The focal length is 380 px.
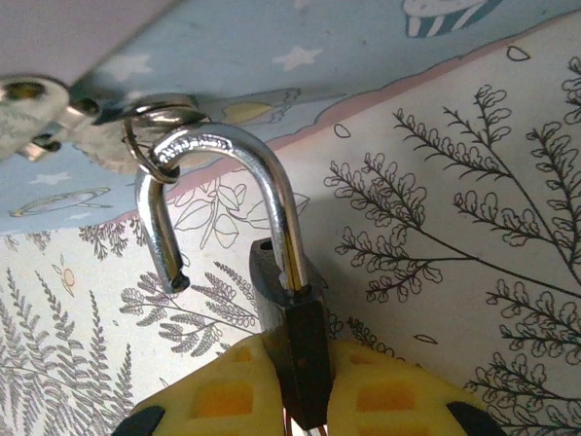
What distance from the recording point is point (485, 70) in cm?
7.2

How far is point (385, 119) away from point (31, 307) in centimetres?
18.7

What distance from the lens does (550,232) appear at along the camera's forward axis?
0.226 ft

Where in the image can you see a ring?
[160, 122]

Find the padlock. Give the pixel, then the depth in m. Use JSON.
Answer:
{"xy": [297, 325], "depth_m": 0.073}

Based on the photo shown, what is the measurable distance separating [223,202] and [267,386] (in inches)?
2.23

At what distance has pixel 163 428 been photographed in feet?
0.19

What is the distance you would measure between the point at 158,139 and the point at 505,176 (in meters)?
0.07

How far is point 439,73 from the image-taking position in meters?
0.08

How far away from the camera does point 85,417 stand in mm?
166

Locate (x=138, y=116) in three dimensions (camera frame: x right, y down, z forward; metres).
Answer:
(-0.025, -0.017, 0.064)

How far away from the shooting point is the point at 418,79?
3.04 inches

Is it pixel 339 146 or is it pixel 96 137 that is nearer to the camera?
pixel 96 137

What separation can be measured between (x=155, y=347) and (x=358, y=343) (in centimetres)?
7.9

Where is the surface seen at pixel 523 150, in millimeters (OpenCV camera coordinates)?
(44, -13, 70)

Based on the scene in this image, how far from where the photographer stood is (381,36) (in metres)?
0.07

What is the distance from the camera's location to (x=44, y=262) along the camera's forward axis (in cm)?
17.2

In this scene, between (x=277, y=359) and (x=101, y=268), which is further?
(x=101, y=268)
